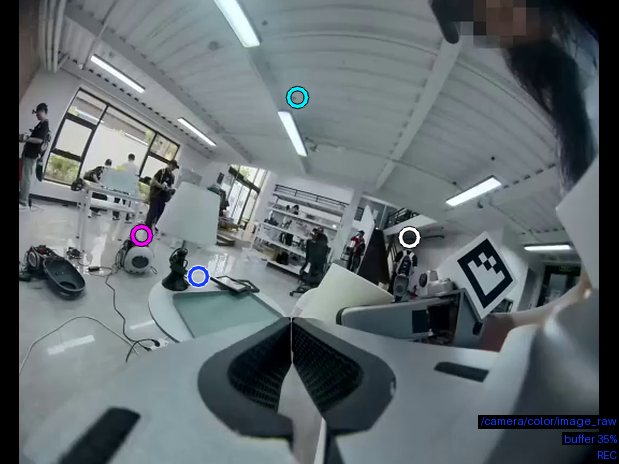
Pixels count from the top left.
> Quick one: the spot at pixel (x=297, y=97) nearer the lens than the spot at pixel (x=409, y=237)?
yep
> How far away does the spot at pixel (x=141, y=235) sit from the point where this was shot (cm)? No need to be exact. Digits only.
221
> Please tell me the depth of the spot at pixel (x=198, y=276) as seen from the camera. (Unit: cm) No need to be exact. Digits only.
59
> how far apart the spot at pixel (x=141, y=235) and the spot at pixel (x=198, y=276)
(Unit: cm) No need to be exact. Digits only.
317
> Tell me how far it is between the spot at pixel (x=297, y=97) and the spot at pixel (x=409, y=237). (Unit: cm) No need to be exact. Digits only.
597
